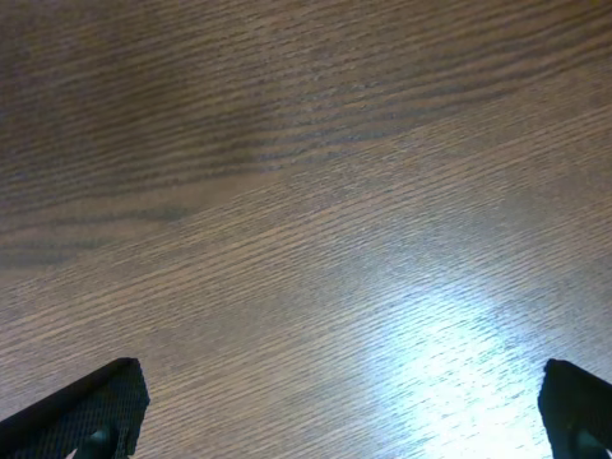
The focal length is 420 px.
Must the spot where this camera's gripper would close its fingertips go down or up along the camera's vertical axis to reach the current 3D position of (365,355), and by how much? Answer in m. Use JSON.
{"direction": "down", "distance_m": 0.026}

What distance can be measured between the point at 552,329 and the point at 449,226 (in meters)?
0.083

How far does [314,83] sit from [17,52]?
118mm

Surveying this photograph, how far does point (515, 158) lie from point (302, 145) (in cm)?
10.7

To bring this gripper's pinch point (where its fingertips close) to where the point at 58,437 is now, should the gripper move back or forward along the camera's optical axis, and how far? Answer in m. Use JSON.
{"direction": "back", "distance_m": 0.024}

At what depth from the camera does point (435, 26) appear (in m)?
0.188

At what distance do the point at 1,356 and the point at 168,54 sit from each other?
0.144 m

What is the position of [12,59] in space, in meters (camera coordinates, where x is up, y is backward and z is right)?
(0.067, -0.171, -0.115)

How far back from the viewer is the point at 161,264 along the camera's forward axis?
0.184 meters

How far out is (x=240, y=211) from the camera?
0.610 feet

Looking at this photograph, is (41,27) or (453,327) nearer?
(41,27)

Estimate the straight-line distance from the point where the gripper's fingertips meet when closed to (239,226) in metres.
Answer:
0.105

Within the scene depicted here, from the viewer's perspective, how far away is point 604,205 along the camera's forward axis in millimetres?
207

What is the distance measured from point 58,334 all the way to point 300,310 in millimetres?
103

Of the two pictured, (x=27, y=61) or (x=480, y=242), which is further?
(x=480, y=242)

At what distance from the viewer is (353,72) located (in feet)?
0.610

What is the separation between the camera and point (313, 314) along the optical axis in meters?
0.194

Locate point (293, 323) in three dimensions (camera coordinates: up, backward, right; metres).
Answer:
(-0.044, -0.193, -0.005)

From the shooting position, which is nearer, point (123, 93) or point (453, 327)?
point (123, 93)

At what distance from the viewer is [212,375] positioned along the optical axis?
191mm

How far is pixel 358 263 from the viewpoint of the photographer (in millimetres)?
194

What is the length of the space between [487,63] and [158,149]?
0.157 meters

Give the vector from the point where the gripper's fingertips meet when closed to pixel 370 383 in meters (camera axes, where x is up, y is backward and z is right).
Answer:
(-0.041, -0.106, 0.024)

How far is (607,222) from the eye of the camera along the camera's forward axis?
0.682 feet

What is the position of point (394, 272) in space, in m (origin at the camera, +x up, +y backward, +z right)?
(-0.021, -0.197, 0.043)
